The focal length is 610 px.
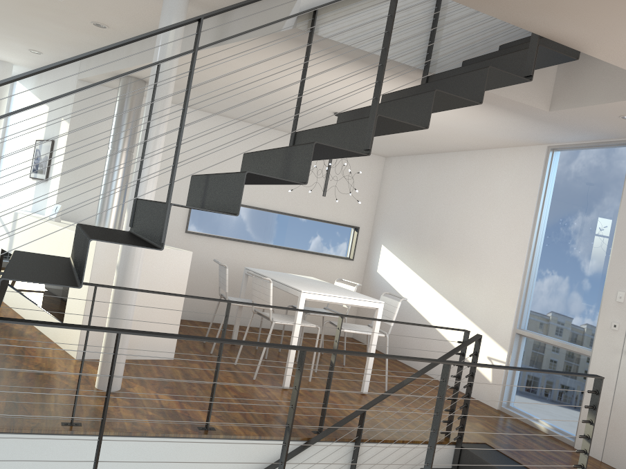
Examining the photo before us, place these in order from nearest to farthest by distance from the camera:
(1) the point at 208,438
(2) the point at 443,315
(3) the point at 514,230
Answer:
1. (1) the point at 208,438
2. (3) the point at 514,230
3. (2) the point at 443,315

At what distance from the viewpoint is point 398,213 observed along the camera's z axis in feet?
22.5

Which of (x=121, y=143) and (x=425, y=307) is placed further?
(x=425, y=307)

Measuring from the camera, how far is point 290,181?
7.63ft

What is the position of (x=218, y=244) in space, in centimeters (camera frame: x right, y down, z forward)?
(-102, 10, 660)

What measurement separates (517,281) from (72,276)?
376 cm

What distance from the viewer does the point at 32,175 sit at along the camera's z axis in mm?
6577

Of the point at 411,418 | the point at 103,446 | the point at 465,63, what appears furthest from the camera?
the point at 411,418

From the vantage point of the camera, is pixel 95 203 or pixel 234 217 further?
pixel 234 217

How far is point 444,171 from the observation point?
20.3 feet

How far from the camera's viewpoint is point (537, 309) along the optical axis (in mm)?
4859

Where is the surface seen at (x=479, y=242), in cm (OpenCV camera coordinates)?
(151, 7, 553)

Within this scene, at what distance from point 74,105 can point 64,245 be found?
1.87m

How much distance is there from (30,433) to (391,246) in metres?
4.62

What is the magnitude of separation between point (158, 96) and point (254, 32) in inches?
26.6

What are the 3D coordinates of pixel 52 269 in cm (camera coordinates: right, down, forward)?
(-101, 13, 239)

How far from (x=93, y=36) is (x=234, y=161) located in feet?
6.66

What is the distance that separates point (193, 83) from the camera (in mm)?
5122

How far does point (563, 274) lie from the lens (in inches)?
184

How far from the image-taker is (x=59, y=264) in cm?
258

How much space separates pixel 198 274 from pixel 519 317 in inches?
130

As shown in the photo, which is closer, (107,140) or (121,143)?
(121,143)

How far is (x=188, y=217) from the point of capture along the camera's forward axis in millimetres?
6449
